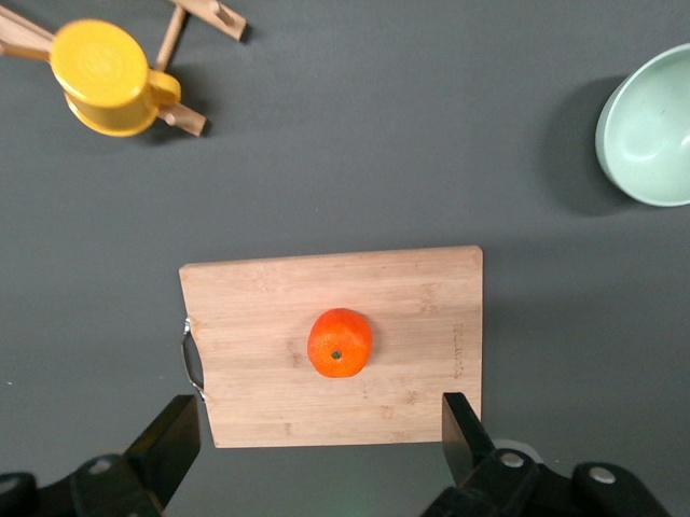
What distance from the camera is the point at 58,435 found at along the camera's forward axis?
1.794 feet

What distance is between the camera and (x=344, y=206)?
1.474 feet

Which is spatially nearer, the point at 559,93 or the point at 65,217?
the point at 559,93

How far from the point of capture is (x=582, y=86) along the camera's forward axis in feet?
1.333

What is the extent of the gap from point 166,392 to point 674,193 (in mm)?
600

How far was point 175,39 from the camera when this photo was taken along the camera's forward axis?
15.94 inches

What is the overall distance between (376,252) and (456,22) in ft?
0.781

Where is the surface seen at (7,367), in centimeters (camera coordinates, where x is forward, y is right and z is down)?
(52.3, -43.0, 13.2)

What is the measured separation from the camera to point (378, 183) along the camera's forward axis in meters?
0.441

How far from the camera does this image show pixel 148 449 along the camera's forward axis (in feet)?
0.376

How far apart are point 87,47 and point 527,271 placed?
45.6 cm

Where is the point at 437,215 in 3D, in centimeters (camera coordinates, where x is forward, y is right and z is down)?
(44.7, 9.5, -5.0)

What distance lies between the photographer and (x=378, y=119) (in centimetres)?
42.4

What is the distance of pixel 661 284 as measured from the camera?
45.4 centimetres

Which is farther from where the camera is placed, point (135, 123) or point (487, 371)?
point (487, 371)

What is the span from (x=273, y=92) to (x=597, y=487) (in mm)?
419

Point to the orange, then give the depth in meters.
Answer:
(340, 343), 0.417 meters
